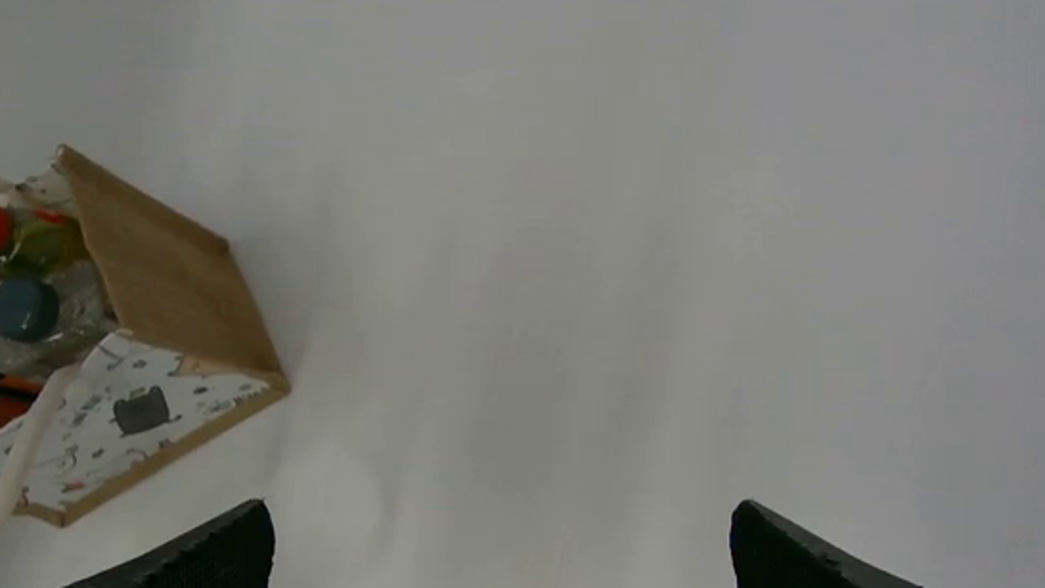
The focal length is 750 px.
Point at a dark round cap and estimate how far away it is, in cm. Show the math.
Location: (25, 305)
Edge pixels: (15, 340), (31, 279)
Span in the image = √((31 - 15)² + (340 - 279)²) = 63 px
Actual span ≈ 3.4 cm
Depth = focal length × actual span / span in the image = 750 × 3.4 / 63 = 40.5 cm
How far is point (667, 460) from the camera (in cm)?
47.6
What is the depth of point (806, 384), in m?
0.465
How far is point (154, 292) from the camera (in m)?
0.452
